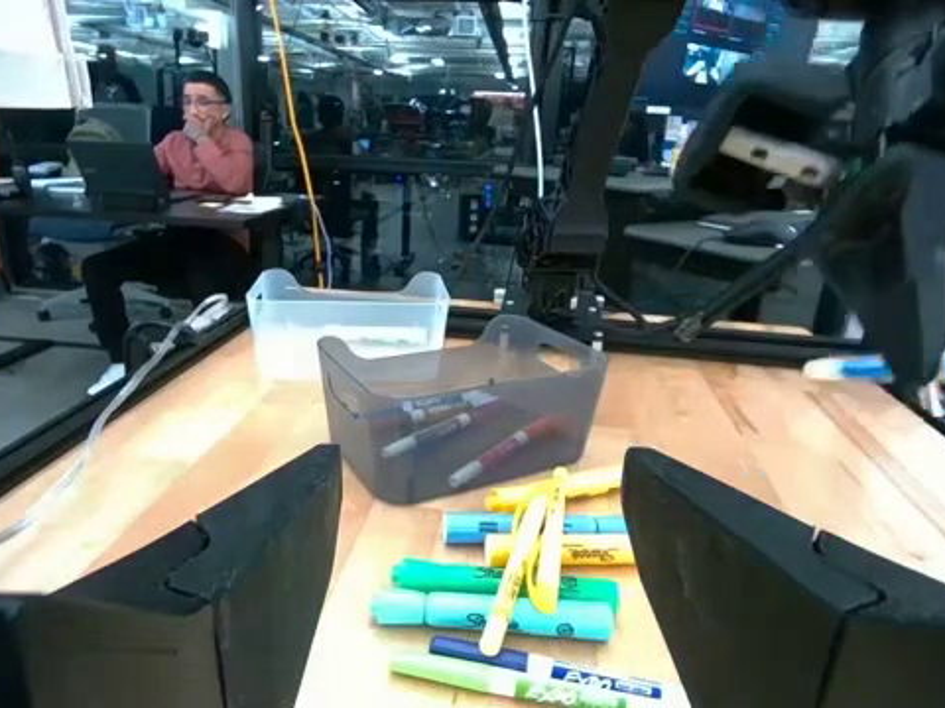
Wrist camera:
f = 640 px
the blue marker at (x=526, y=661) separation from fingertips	221 millimeters
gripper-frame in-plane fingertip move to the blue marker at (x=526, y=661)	right by 36 millimeters / down by 175 millimeters
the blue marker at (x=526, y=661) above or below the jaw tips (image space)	below
